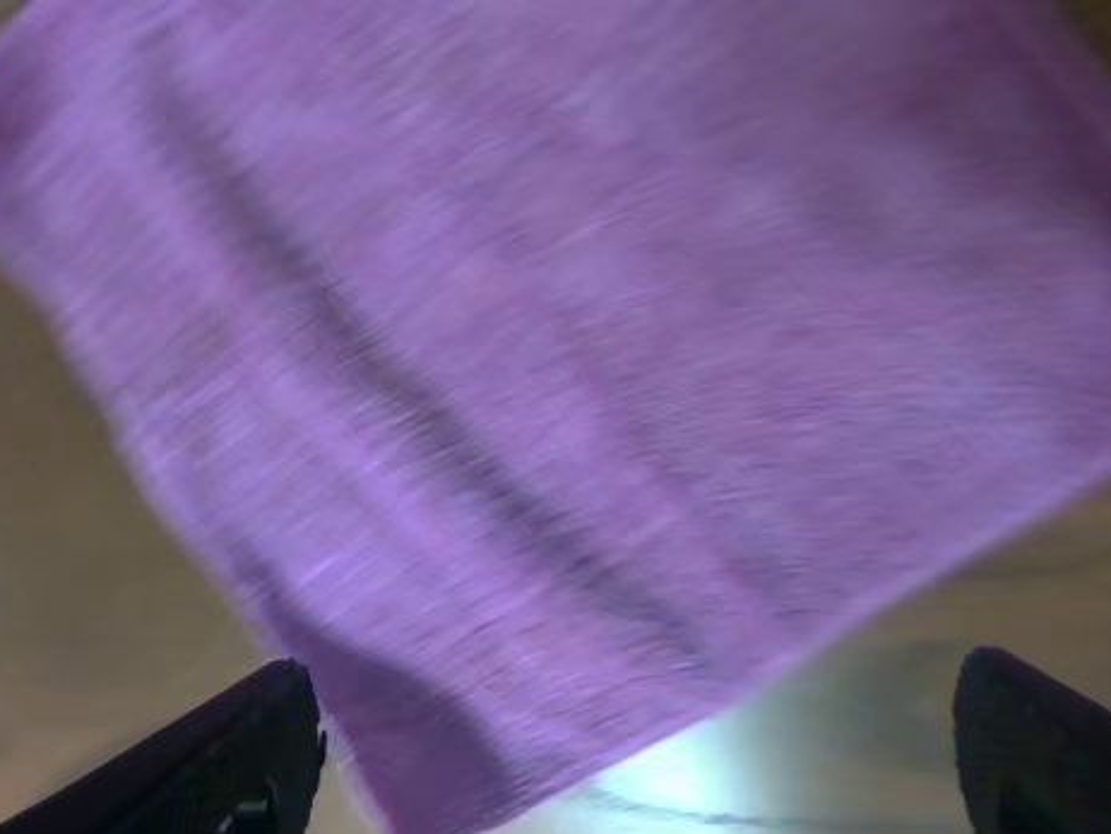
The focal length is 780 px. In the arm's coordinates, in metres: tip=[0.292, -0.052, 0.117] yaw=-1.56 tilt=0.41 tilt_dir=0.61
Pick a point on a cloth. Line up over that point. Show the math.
Cloth: at (614, 316)
Where the gripper would land: (730, 511)
Error right in the image: about -0.033 m
Error up in the image: about 0.054 m
Image right, in the arm's axes = (cos(yaw), sin(yaw)) = (cos(-1.56), sin(-1.56)) = (0.011, -1.000)
Image up, in the arm's axes = (-sin(yaw), cos(yaw)) = (1.000, 0.011)
Move = error right * image right + error up * image up = -0.033 * (0.011, -1.000) + 0.054 * (1.000, 0.011) = (0.054, 0.034) m
New position = tip + move = (0.292, -0.052) + (0.054, 0.034) = (0.346, -0.018) m
Distance to move = sqrt(0.054^2 + 0.034^2) = 0.064 m
Lined up before moving (within 0.02 m)? 0.064 >= 0.02, so no
